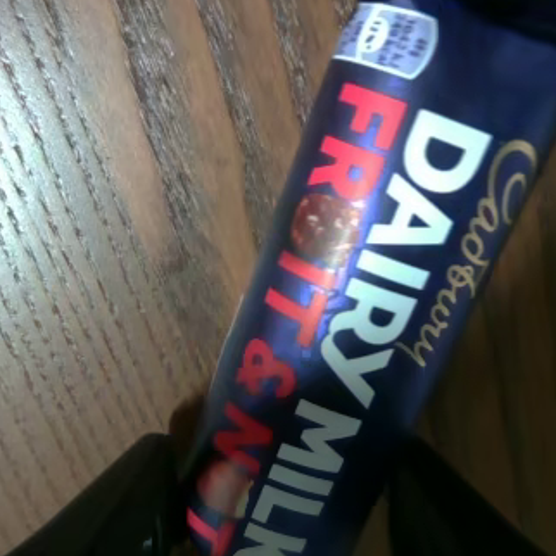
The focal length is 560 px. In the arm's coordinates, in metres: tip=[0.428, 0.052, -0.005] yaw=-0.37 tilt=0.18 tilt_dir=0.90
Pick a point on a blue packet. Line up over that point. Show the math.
Blue packet: at (467, 59)
Where the gripper would land: (270, 464)
Offset right in the image ≈ 0.024 m
Offset up in the image ≈ 0.064 m
Image right, in the arm's axes = (cos(yaw), sin(yaw)) = (cos(-0.37), sin(-0.37)) = (0.932, -0.362)
Image up, in the arm's axes = (-sin(yaw), cos(yaw)) = (0.362, 0.932)
Move = offset right · image right + offset up · image up = 0.024 · (0.932, -0.362) + 0.064 · (0.362, 0.932) = (0.046, 0.051) m
Target = tip + move = (0.428, 0.052) + (0.046, 0.051) = (0.474, 0.103) m
Length of the move = √(0.046² + 0.051²) = 0.069 m
Lined up before moving (within 0.02 m)? 0.069 ≥ 0.02, so no
